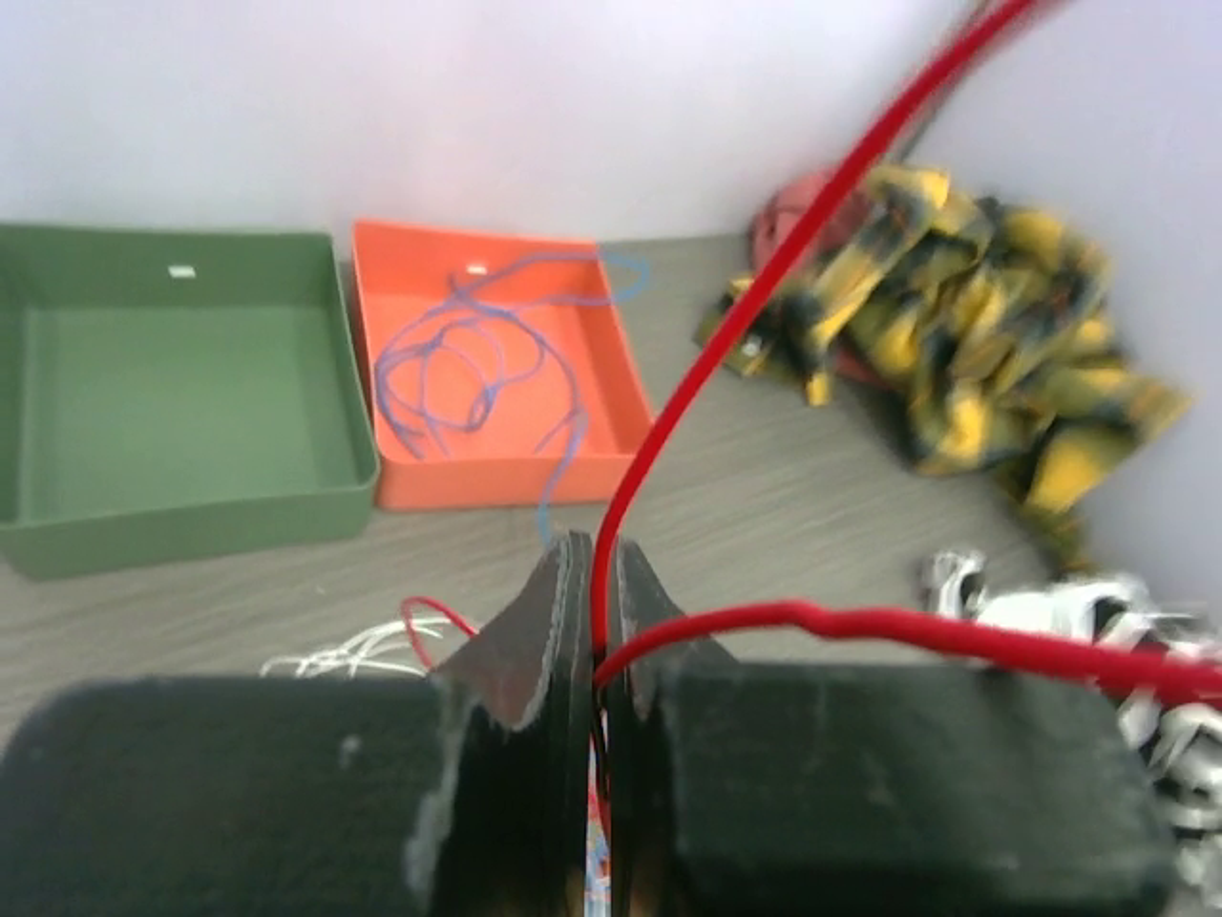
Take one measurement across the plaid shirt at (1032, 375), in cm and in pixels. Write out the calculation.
Real size ≈ 30.0 cm
Edges: (825, 253), (1144, 442)
Size in the image = √((1144 − 825)² + (442 − 253)²) = 371 px
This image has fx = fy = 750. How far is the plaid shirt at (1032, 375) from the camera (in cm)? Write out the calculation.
Depth = focal length × real size ÷ size in the image = 750 × 30.0 ÷ 371 = 60.6 cm
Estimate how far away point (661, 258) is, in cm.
71.5
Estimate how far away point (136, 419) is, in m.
0.447
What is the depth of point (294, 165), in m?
0.494
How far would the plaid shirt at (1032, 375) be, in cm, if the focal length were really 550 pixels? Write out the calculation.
Depth = focal length × real size ÷ size in the image = 550 × 30.0 ÷ 371 = 44.5 cm
